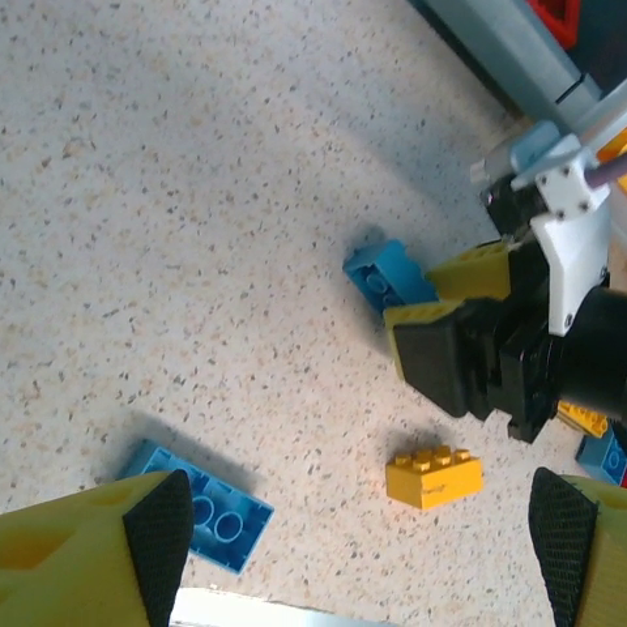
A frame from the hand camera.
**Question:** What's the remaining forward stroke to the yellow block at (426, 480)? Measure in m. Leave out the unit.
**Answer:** 0.139

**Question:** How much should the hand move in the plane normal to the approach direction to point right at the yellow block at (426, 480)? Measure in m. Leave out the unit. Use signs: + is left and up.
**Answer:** -0.035, -0.135

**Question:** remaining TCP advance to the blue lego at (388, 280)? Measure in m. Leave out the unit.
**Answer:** 0.182

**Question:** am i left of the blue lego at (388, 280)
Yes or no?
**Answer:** Yes.

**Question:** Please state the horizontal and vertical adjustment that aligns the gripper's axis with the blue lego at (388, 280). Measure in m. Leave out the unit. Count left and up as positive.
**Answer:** -0.013, -0.035

